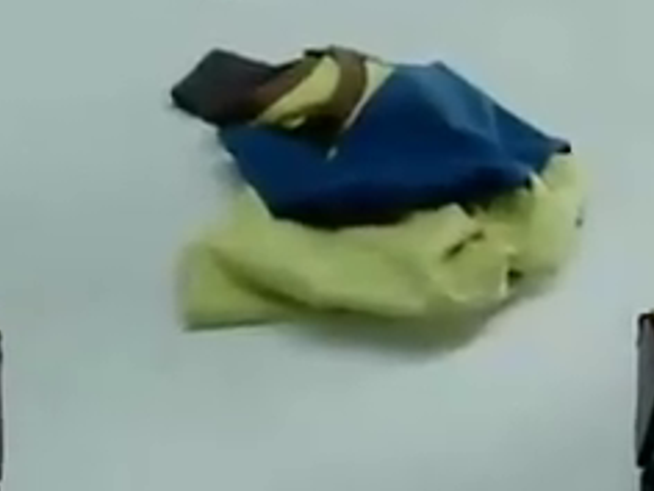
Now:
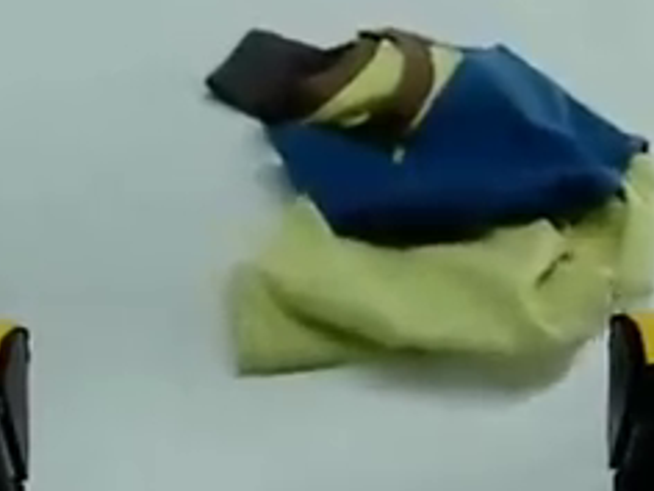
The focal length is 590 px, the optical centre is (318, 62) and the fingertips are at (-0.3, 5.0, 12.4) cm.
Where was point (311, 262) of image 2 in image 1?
[253, 239]
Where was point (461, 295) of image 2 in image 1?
[383, 268]
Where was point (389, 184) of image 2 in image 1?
[322, 175]
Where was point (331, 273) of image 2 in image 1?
[269, 248]
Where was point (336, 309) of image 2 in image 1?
[272, 276]
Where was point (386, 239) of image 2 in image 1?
[319, 221]
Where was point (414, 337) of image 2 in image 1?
[338, 300]
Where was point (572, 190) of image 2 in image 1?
[485, 180]
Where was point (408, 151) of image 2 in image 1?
[341, 148]
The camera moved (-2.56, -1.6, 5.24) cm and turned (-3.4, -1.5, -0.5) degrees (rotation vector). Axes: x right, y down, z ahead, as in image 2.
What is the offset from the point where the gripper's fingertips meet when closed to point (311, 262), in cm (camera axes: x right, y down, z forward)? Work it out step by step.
Same point in image 1: (253, 239)
Lens distortion: small
With the camera's turn undone = (253, 239) rotated by (3.4, 1.5, 0.5) degrees = (268, 201)
Disparity in y = 201 - 262 = -61 px
Pixels from centre = 201 - 62 = 139 px
Depth = (focal length * move down - pixels from centre * move ahead) / disparity = (590 * (-1.6) - 139 * 5.24) / (-61) = (-944 - 728.36) / (-61) = -1672.36 / (-61) = 27.4 cm
Right of the camera ≈ -0.3 cm
Down from the camera ≈ 9.6 cm
From the fingertips = (right, down, depth) - fingertips = (-0.3, 9.6, 27.4) - (-0.3, 5.0, 12.4) = (0.0, 4.6, 15.0) cm
Would the fingertips close on that exact spot? no
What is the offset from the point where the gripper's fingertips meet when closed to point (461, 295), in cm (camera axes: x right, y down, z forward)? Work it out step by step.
Same point in image 1: (383, 268)
Lens distortion: too large to triangulate
Depth by eye ≈ 25.1 cm
Right of the camera ≈ 6.6 cm
Down from the camera ≈ 10.7 cm
From the fingertips = (right, down, depth) - fingertips = (6.6, 10.7, 25.1) - (-0.3, 5.0, 12.4) = (6.9, 5.7, 12.7) cm
Would the fingertips close on that exact spot? no
